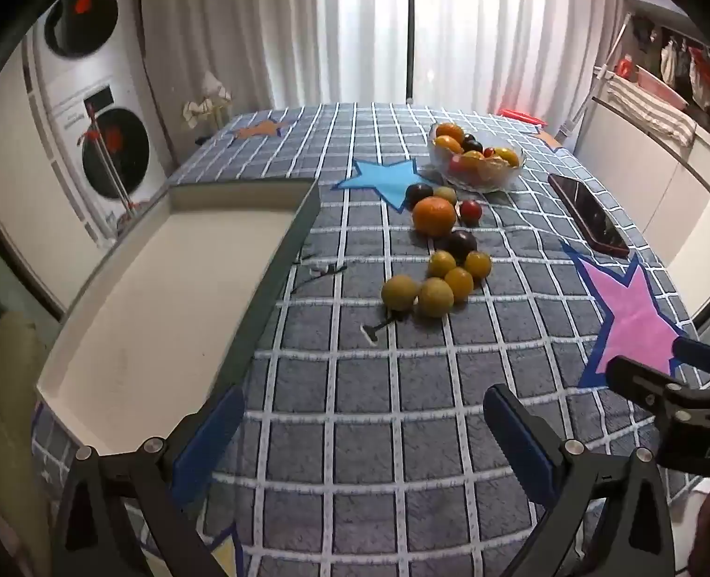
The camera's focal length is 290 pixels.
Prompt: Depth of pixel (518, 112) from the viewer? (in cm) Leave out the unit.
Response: 132.0

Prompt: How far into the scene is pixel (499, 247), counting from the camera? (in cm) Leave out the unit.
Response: 24.5

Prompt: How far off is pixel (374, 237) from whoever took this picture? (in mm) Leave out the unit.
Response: 257

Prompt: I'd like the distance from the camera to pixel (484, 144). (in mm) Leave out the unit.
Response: 330

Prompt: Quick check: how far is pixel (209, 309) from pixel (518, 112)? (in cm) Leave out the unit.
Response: 192.8

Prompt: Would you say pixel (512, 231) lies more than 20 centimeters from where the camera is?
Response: yes

